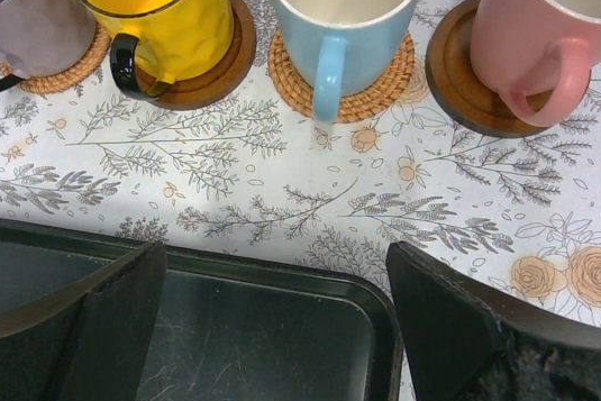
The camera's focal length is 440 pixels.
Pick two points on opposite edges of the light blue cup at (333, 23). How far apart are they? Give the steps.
True size ≈ 6.9 cm
Endpoints: (279, 23), (409, 23)
Apparent size = 409 − 279 = 130 px
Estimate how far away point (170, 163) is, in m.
0.324
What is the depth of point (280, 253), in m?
0.301
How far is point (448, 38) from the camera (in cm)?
31.3
